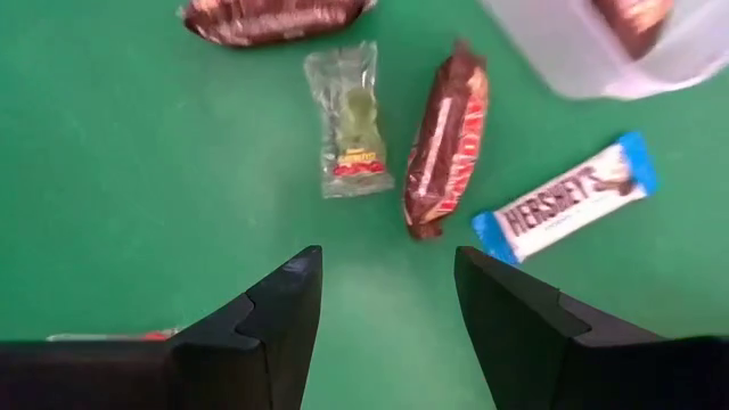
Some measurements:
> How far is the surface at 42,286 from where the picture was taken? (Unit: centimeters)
Maybe 21.2 cm.
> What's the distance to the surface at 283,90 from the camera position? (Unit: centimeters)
Roughly 19.8 cm.
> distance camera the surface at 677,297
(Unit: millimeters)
195 mm from the camera.
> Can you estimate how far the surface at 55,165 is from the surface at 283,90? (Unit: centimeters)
Looks like 13.7 cm.
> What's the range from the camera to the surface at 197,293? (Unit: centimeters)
20.8 cm, roughly.
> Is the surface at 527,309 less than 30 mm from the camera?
No.
